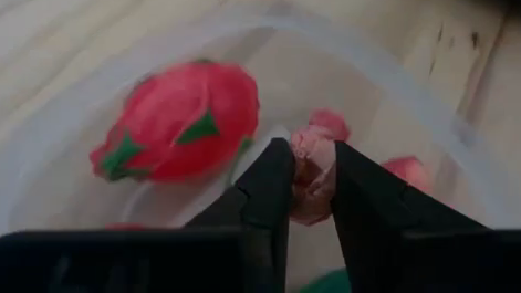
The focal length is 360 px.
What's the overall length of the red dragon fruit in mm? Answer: 68 mm
